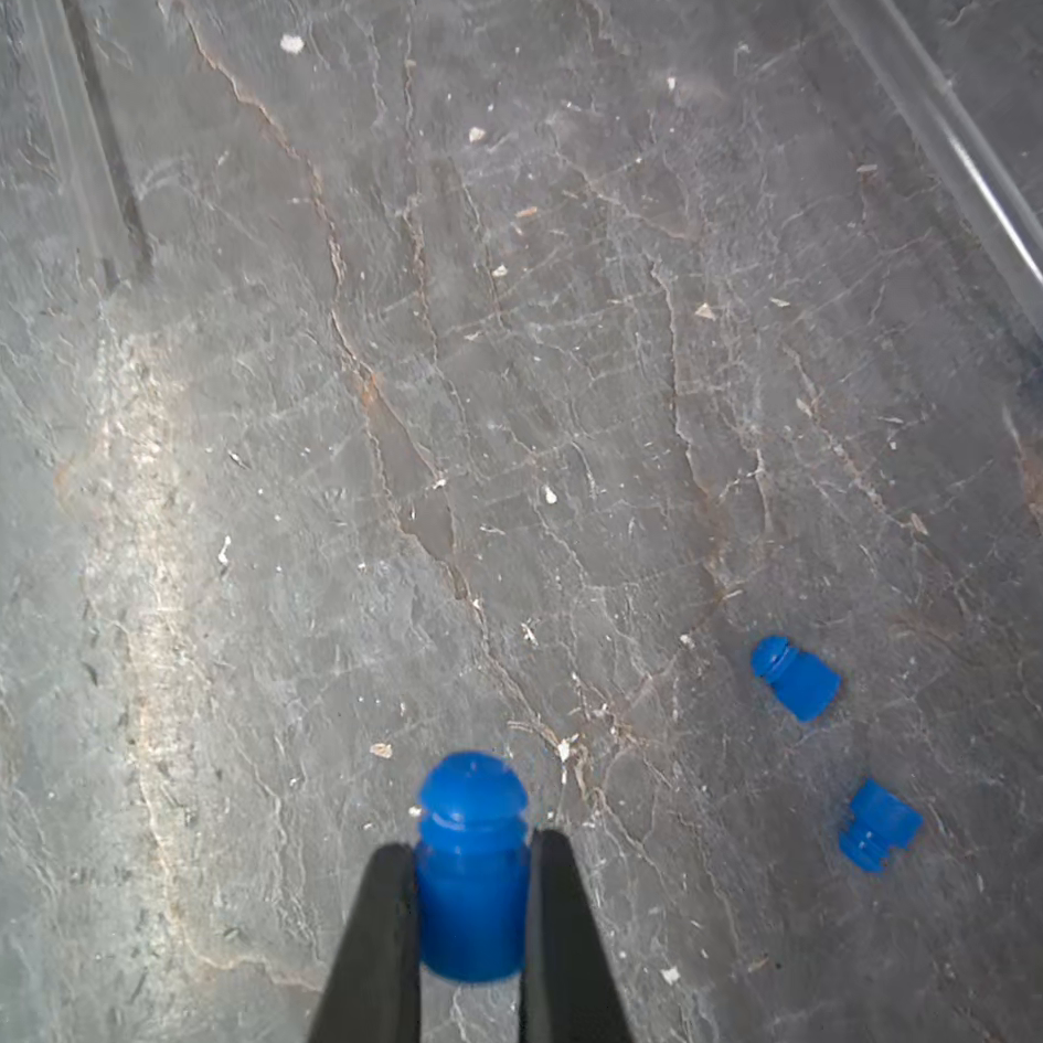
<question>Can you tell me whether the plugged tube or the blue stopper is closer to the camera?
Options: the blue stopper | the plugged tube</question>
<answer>the blue stopper</answer>
